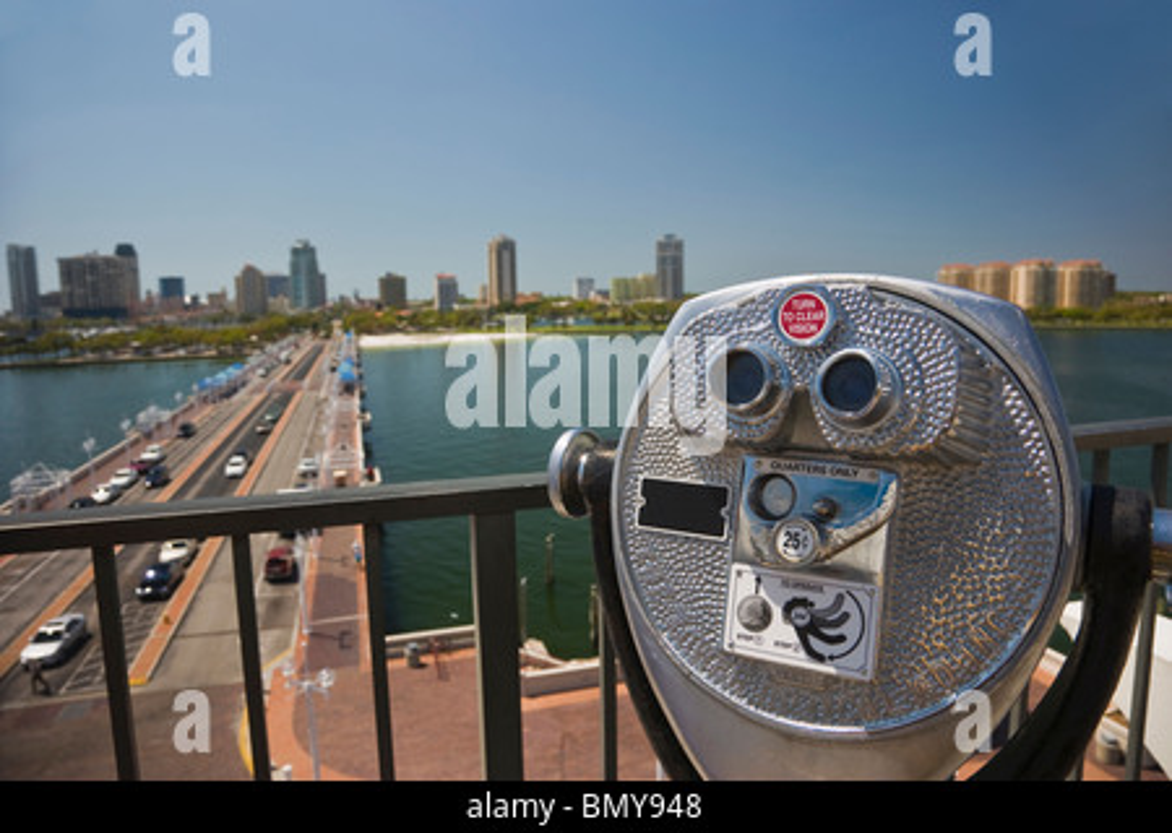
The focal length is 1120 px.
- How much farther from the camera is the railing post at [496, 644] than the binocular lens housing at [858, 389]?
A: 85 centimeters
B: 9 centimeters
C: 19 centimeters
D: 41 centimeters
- D: 41 centimeters
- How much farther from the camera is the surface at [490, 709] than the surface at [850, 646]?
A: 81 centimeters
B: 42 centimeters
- B: 42 centimeters
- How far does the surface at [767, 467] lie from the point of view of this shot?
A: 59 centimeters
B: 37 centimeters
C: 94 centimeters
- C: 94 centimeters
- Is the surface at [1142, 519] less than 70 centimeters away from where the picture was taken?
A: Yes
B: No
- B: No
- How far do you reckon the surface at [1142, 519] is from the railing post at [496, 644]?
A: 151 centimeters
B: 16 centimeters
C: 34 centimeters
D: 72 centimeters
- D: 72 centimeters
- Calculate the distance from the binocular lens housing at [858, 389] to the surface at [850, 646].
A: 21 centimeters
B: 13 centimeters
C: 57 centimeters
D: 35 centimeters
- A: 21 centimeters
